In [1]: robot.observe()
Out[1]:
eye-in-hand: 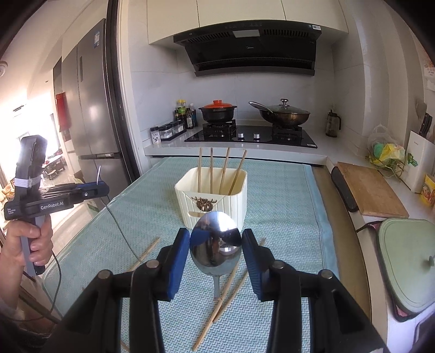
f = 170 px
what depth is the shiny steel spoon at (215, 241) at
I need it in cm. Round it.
11
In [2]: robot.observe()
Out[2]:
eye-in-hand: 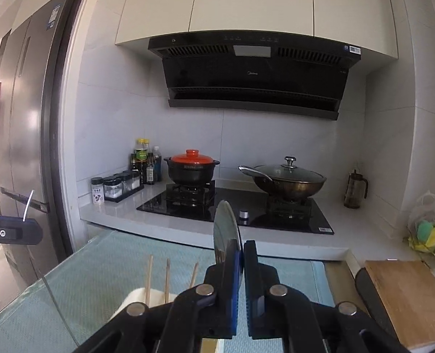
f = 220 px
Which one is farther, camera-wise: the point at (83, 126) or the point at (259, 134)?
point at (259, 134)
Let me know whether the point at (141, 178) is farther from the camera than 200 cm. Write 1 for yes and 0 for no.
0
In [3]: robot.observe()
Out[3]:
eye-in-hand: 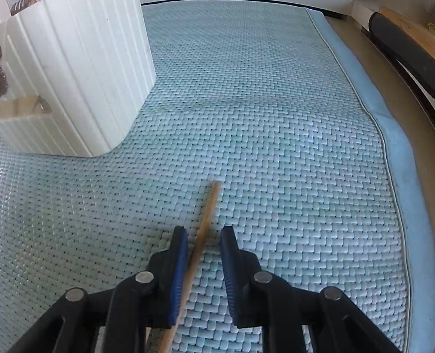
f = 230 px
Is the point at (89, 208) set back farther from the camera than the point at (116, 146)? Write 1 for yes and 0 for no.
0
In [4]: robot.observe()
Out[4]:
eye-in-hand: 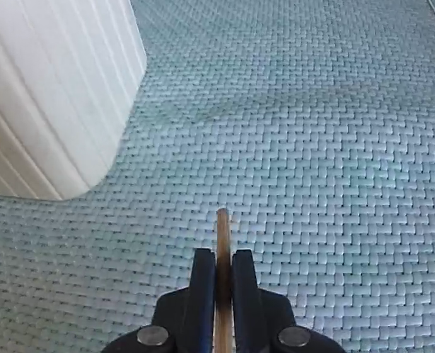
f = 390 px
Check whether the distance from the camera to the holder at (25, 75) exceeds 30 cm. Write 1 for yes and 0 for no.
0
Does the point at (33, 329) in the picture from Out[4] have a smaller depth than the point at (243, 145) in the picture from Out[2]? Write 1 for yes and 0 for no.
1
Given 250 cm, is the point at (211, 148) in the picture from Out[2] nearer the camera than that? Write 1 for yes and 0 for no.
1
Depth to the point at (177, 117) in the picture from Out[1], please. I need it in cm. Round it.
121
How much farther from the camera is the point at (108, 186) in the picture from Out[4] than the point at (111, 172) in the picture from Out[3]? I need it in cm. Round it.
4
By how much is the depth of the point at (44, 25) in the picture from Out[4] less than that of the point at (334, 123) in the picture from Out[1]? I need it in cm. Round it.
74
